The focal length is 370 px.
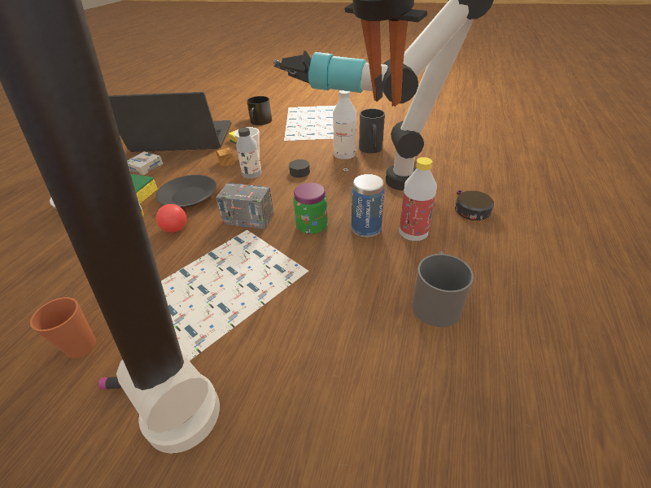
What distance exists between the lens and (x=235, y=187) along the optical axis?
0.878 m

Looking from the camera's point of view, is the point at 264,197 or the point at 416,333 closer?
the point at 416,333

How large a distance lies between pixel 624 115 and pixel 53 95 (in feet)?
5.444

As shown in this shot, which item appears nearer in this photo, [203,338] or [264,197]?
[203,338]

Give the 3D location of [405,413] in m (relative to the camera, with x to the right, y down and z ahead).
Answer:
(0.118, 0.249, 0.541)

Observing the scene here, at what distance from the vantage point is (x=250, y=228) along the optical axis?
887mm

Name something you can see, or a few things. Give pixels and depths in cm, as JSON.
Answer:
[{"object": "box", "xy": [245, 205], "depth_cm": 84.6}, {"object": "jar", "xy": [367, 205], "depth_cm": 77.9}, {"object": "plate", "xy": [186, 190], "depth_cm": 101.7}]

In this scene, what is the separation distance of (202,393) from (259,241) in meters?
0.414

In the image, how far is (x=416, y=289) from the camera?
0.649 meters

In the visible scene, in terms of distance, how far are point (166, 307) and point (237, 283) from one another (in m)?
0.339

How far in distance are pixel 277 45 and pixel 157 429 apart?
7.539ft

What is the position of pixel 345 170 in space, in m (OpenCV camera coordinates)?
(0.058, -0.213, 1.065)

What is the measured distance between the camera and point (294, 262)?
792 mm

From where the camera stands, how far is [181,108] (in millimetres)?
1096

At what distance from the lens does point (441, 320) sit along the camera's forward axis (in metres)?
0.640

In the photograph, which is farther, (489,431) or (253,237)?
(253,237)

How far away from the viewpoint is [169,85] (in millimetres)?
1725

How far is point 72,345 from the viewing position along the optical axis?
0.606 meters
